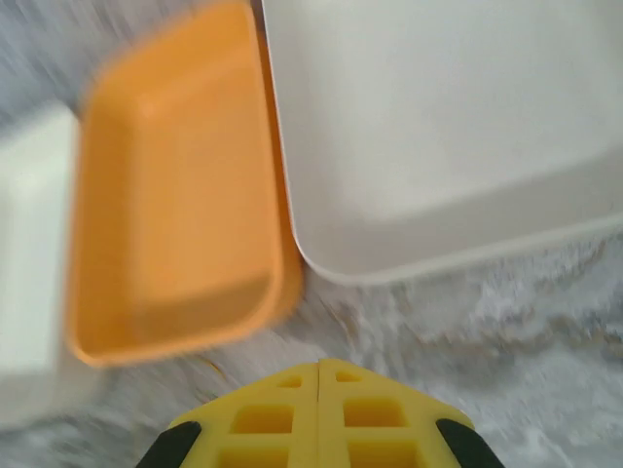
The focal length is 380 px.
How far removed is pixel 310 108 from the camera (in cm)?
37.5

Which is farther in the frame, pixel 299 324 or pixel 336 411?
pixel 299 324

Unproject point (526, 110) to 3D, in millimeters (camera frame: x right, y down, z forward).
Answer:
(170, -98, 300)

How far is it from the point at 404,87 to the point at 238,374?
309 mm

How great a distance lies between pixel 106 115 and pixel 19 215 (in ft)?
0.84

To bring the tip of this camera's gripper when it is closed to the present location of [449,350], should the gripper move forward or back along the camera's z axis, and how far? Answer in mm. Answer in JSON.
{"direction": "forward", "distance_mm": 191}

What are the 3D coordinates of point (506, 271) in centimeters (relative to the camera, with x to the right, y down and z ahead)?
(14.4, 2.7, 28.0)

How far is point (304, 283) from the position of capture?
35.0 cm

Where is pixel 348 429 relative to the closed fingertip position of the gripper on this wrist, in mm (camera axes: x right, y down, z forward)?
(5, -3, -31)

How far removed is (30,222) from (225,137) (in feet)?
1.21

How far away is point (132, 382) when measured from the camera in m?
0.41

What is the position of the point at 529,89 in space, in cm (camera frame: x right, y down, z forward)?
(17.4, -11.7, 30.3)

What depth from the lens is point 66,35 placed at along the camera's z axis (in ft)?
1.41

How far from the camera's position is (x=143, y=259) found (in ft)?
1.44

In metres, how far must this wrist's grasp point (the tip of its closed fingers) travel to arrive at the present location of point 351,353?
0.23

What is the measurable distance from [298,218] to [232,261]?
13.4 centimetres

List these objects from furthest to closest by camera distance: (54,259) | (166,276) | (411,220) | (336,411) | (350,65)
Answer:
(54,259)
(166,276)
(350,65)
(411,220)
(336,411)

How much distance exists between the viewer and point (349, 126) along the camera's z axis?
1.202 ft

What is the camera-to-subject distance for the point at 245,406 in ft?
0.23

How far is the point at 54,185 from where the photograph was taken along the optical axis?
566 mm

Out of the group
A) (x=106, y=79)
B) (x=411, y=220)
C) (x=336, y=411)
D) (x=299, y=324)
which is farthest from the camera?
(x=106, y=79)

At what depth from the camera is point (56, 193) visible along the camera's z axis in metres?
0.56

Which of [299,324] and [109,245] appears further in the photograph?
[109,245]

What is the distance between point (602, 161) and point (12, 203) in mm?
737

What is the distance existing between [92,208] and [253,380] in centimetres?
26.3

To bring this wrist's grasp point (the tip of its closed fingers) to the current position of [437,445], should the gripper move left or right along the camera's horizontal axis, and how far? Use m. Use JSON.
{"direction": "right", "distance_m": 0.018}
